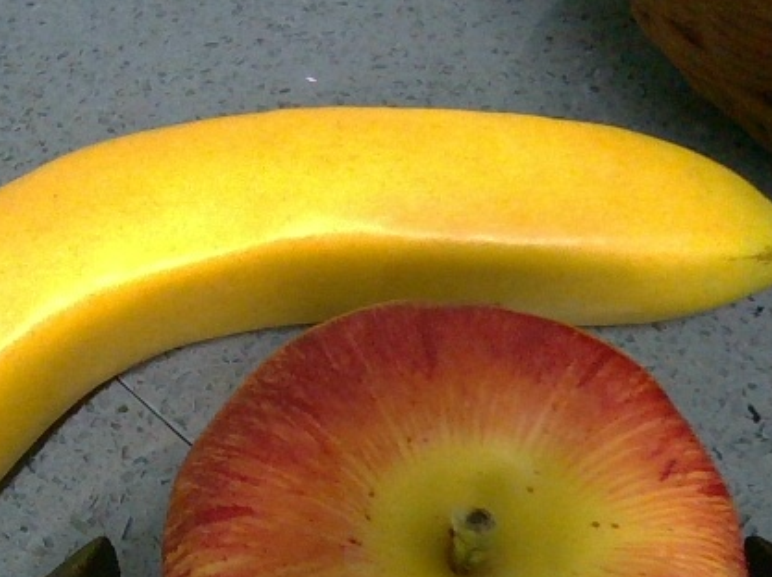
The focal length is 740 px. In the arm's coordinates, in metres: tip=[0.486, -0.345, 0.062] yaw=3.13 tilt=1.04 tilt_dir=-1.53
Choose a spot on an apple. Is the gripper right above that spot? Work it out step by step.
Apple: pixel (460, 568)
Spot straight below the gripper: (412, 549)
Error right in the image ≈ 0.004 m
Error up in the image ≈ -0.010 m
Image right, in the arm's axes = (cos(yaw), sin(yaw)) = (cos(3.13), sin(3.13)) = (-1.000, 0.012)
Image up, in the arm's axes = (-sin(yaw), cos(yaw)) = (-0.012, -1.000)
Move = error right × image right + error up × image up = 0.004 × (-1.000, 0.012) + (-0.010) × (-0.012, -1.000) = (-0.004, 0.010) m
Goal = tip + move = (0.486, -0.345) + (-0.004, 0.010) = (0.482, -0.335) m
Length of the move = √((-0.004)² + 0.010²) = 0.011 m
Lined up (within 0.02 m)? 0.011 < 0.02, so yes
